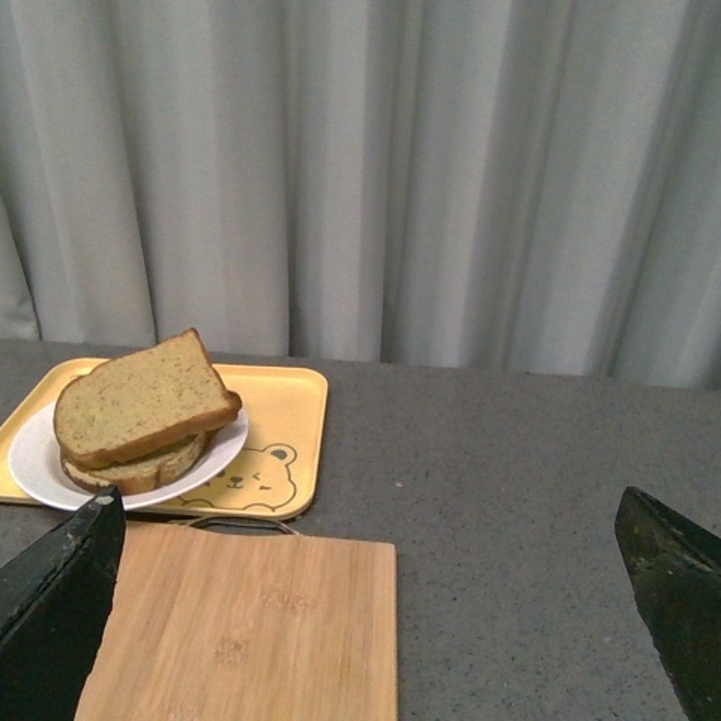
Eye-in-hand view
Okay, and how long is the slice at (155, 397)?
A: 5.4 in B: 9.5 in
A: 5.4 in
